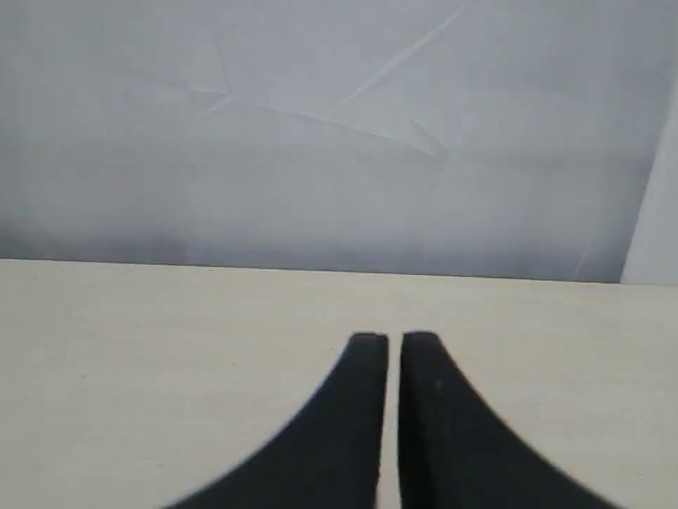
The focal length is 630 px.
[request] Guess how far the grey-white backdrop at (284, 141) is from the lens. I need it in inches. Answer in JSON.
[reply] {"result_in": 26.5}
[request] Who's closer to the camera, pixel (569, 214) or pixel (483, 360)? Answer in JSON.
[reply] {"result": "pixel (483, 360)"}
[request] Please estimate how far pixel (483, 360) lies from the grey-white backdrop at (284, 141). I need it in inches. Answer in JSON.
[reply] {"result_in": 12.4}
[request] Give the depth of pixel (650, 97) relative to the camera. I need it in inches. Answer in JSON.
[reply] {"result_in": 24.2}
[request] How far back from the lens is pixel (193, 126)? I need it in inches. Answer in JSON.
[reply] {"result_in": 26.6}
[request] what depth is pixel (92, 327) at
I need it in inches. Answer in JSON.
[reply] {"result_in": 22.1}
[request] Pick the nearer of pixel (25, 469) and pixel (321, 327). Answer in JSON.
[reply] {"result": "pixel (25, 469)"}
